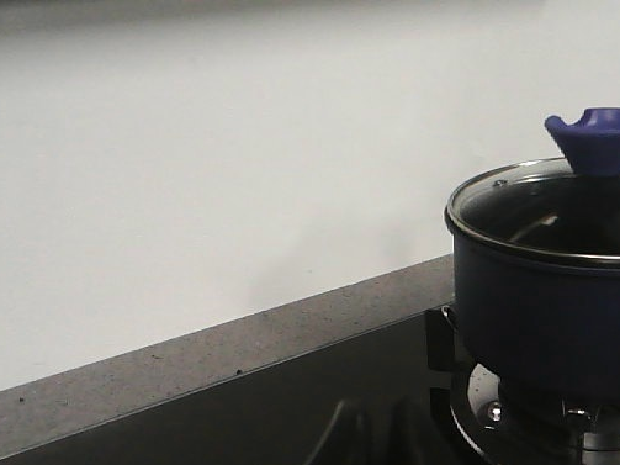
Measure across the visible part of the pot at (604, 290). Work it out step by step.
Physical size ≈ 16.4 cm
Edge pixels: (600, 108), (619, 401)
Apparent size = sqrt((619 - 600)^2 + (401 - 108)^2) = 294 px
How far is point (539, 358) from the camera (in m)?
0.314
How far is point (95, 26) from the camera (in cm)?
42.4
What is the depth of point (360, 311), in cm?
55.4
